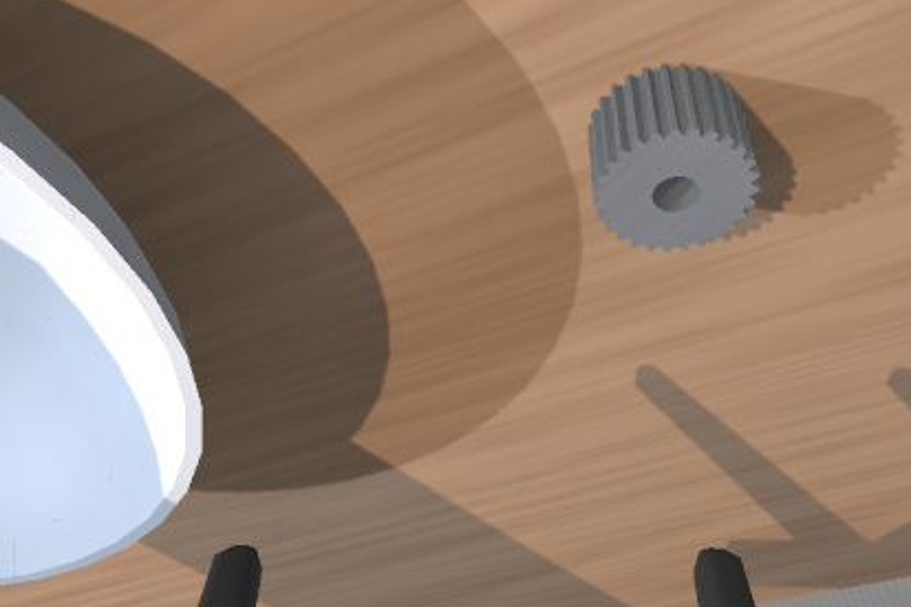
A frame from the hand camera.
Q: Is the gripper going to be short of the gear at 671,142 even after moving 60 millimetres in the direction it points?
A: yes
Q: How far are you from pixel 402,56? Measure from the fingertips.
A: 94 millimetres
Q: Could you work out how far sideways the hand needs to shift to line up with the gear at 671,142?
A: right: 32 millimetres
